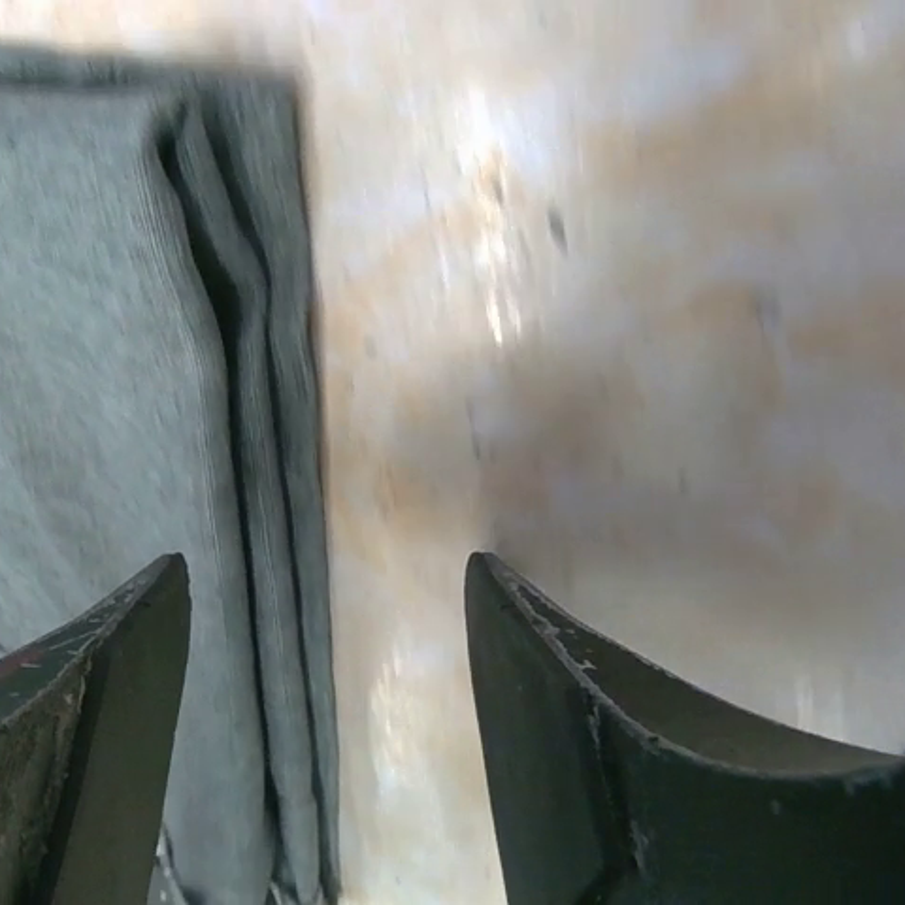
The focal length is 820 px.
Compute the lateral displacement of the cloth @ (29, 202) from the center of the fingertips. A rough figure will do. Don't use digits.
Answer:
sixty-four millimetres to the left
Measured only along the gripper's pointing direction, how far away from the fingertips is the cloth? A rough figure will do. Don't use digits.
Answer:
seventy-three millimetres
